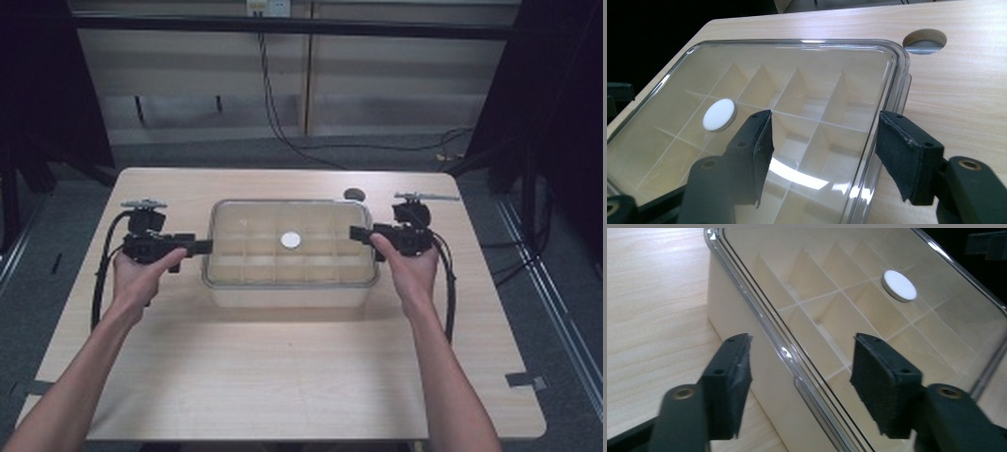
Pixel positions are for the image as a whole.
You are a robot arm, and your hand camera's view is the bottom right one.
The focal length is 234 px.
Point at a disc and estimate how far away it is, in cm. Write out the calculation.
Position in the image: (900, 286)
Edge pixels: (884, 271), (912, 300)
Apparent size = √((912 − 884)² + (300 − 271)²) = 40 px
True size ≈ 3.5 cm
Depth = focal length × true size ÷ apparent size = 234 × 3.5 ÷ 40 = 20.5 cm
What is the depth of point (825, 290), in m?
0.239
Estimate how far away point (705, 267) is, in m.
0.249
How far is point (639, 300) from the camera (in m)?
0.200
